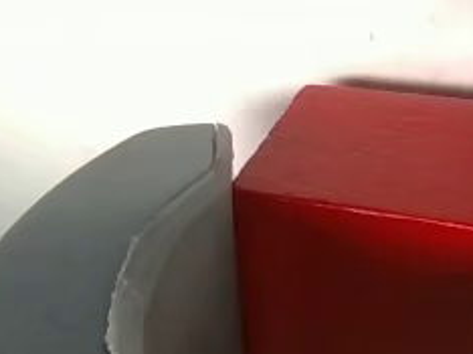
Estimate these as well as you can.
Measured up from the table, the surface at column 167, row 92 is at 0.000 m.
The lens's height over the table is 0.147 m.
